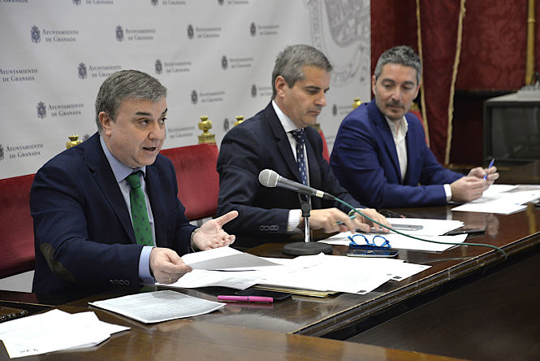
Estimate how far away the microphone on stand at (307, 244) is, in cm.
369.6
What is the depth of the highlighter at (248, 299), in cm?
311.4
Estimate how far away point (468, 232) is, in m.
3.914
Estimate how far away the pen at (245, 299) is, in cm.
311.4
